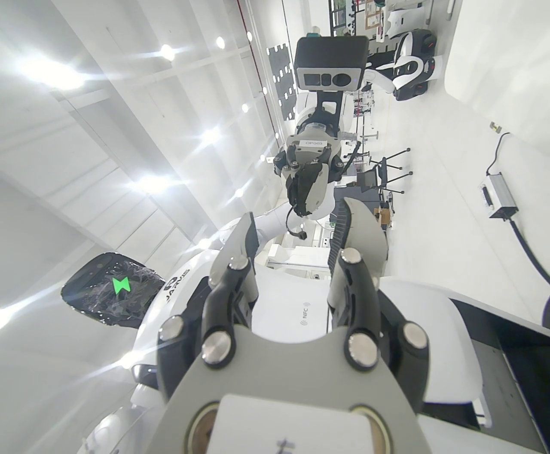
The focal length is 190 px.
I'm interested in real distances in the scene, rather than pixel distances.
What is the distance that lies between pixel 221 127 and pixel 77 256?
4.147 meters

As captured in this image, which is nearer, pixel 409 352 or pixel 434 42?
pixel 409 352

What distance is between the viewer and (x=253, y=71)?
628.0cm

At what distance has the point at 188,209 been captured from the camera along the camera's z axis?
481.9cm

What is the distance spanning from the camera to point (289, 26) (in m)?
5.623

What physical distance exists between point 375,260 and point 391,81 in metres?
2.939

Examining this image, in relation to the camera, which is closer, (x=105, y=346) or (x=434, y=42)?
(x=434, y=42)

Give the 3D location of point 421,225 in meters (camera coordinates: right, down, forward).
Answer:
(1.737, 0.170, 2.551)

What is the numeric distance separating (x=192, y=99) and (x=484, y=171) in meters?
5.592

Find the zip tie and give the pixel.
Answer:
(302,235)

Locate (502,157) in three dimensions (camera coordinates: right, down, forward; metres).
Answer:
(1.308, -0.339, 1.183)

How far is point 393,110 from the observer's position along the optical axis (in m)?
4.036

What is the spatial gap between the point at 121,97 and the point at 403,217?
5590 millimetres

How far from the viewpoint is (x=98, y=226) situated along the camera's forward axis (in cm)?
333.0

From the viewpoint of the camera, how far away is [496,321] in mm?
390

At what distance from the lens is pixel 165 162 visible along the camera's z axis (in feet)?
13.890

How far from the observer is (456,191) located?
1.722m

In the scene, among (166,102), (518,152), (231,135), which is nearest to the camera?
(518,152)
